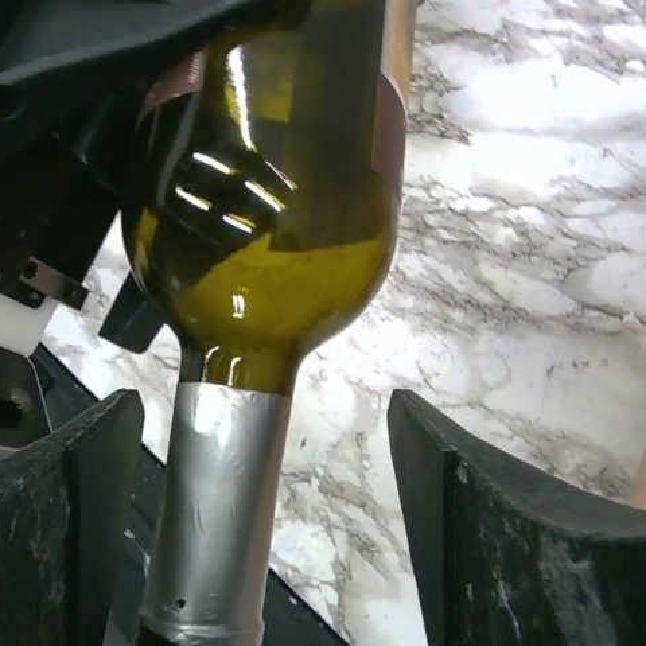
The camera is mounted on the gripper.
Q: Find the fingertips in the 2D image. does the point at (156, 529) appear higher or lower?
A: lower
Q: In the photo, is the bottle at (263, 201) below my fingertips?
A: no
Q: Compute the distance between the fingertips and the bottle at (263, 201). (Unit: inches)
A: approx. 2.0 inches
